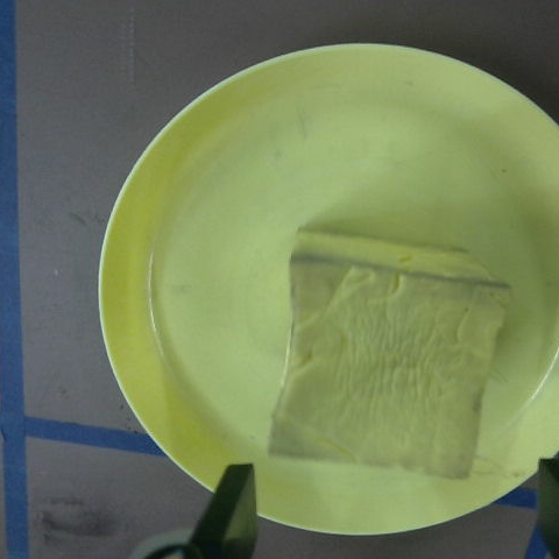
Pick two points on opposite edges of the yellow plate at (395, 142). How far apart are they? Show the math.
True size ≈ 18.3 cm
Edges: (361, 44), (361, 532)
Size in the image = 532 - 44 = 488 px
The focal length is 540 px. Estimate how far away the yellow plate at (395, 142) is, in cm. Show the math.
Distance = focal length × true size / size in the image = 540 × 18.3 / 488 = 20.2 cm
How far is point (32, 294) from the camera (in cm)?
21.0
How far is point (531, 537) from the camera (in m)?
0.245
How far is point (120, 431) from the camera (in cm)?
22.9
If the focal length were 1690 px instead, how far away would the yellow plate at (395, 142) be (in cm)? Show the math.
Distance = focal length × true size / size in the image = 1690 × 18.3 / 488 = 63.4 cm
